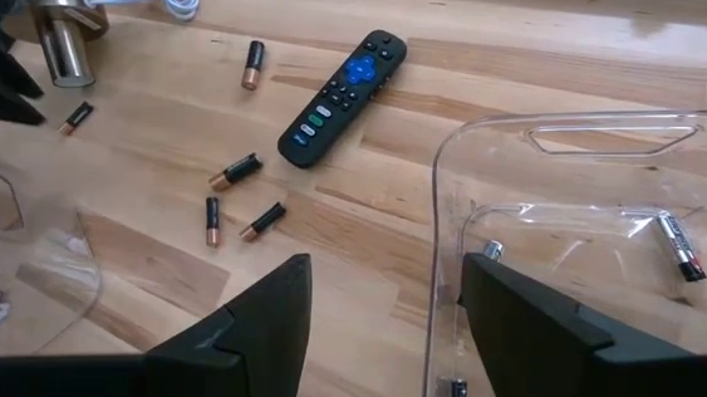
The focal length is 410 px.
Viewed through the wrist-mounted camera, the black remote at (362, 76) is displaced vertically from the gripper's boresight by 3 cm up.
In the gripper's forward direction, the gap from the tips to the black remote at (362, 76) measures 26 cm.
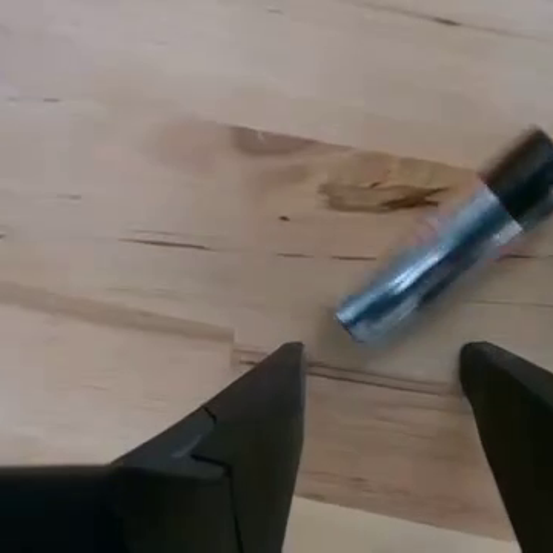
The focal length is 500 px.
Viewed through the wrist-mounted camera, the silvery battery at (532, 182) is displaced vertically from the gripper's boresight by 4 cm up.
